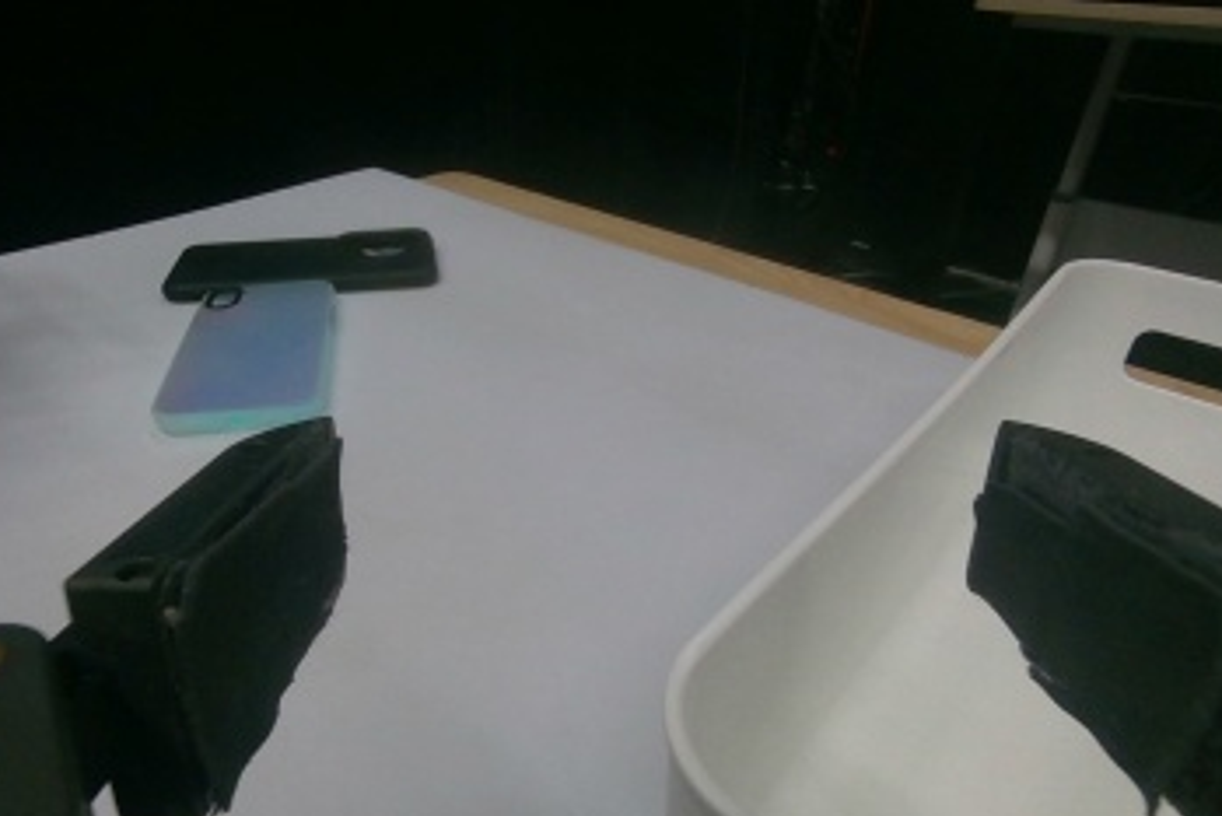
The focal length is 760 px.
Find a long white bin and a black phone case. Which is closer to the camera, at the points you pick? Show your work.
Long white bin: at (894, 632), depth ≈ 24.6 cm
Black phone case: at (295, 264), depth ≈ 48.1 cm
Depths: 24.6 < 48.1
Closer: long white bin
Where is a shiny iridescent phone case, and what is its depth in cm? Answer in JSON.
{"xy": [257, 351], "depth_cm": 38.8}
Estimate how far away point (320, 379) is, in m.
0.370
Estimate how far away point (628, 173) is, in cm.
160.8
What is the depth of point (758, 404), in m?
0.371
